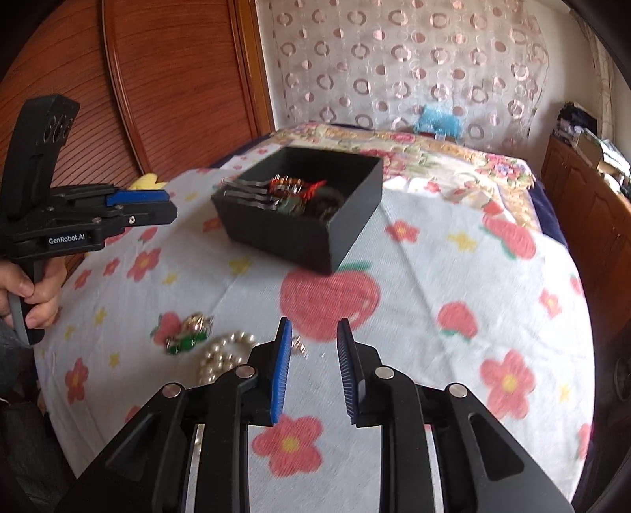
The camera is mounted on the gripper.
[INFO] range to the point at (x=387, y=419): 6 centimetres
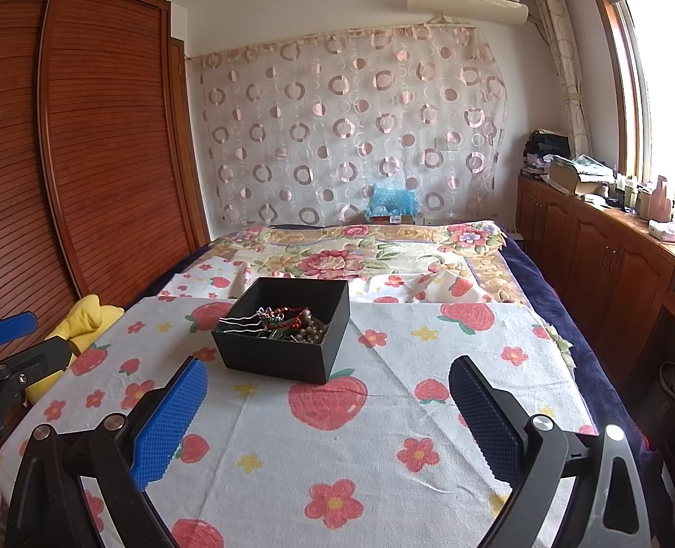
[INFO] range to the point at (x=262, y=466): 21 centimetres
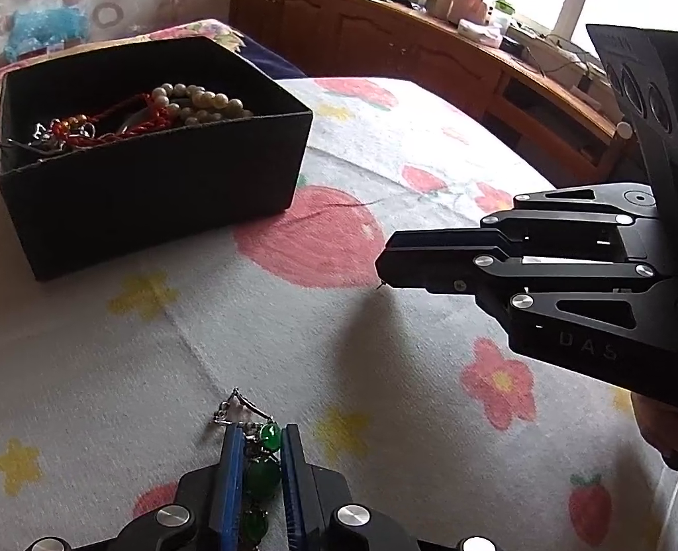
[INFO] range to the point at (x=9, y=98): 15 centimetres
